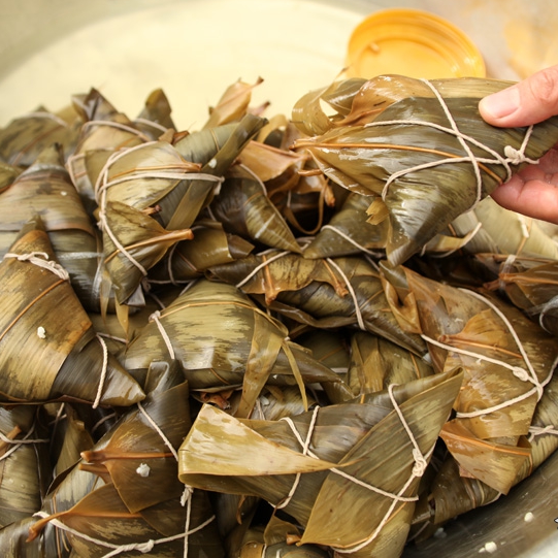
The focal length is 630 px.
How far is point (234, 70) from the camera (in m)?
0.394
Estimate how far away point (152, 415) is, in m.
0.213
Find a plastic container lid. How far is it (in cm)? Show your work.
Location: (412, 46)
Endpoints: (349, 42), (481, 54)
Size in pixels = √((481 − 349)² + (54 − 42)²) = 133 px
Actual size ≈ 8.0 cm
Distance from the camera = focal length × actual size ÷ size in pixels = 630 × 8.0 ÷ 133 = 37.9 cm
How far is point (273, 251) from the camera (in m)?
0.255
